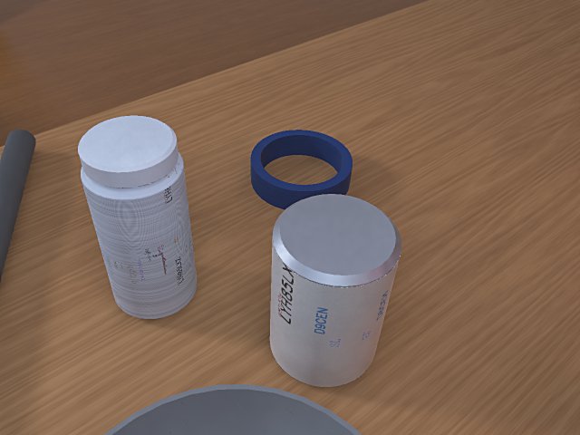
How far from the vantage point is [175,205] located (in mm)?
336

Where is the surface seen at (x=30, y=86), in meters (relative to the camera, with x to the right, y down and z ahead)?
(-1.053, -0.531, 2.227)

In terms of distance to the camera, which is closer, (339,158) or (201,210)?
(201,210)

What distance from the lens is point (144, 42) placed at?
100.65 inches

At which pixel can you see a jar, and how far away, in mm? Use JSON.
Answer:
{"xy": [140, 214], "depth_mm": 322}

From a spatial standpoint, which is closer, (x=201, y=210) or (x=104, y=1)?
(x=201, y=210)

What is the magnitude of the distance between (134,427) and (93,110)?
2.015 meters

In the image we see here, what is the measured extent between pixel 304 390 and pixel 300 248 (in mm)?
113

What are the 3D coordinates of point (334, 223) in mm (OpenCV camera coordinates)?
(26, 3, 317)

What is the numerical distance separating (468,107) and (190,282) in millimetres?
403

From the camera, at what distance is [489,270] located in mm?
445

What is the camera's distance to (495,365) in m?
0.379

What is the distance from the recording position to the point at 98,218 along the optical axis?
0.332 m

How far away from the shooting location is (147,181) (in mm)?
312

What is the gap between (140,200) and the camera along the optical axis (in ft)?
1.035

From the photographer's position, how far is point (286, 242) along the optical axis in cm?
30.5

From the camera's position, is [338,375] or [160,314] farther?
[160,314]

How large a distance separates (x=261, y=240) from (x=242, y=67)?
0.301 metres
